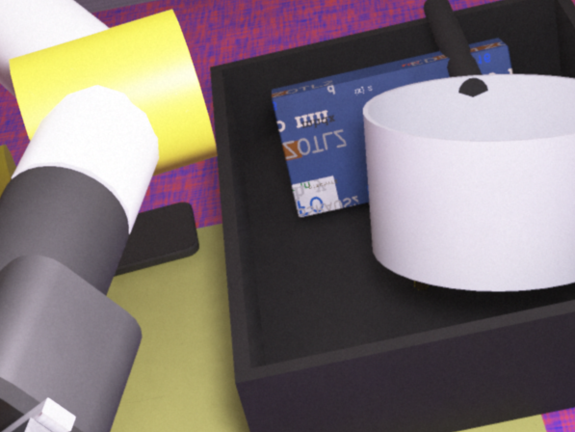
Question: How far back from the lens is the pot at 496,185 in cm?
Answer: 75.5

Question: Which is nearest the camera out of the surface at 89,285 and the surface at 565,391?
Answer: surface at 89,285

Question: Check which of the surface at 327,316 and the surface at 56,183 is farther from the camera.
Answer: surface at 327,316

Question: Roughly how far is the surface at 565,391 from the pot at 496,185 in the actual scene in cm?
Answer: 13.2

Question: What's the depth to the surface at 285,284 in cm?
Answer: 93.0

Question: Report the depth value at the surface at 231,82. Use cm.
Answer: 107.4

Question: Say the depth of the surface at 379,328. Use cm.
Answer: 87.0

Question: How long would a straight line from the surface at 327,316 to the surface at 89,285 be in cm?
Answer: 51.0

